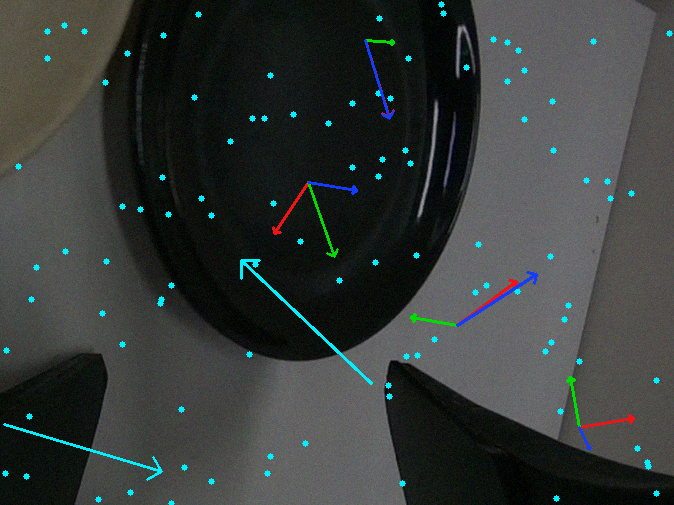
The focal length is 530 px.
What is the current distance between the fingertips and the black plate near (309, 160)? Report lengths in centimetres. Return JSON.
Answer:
{"answer_cm": 7.9}
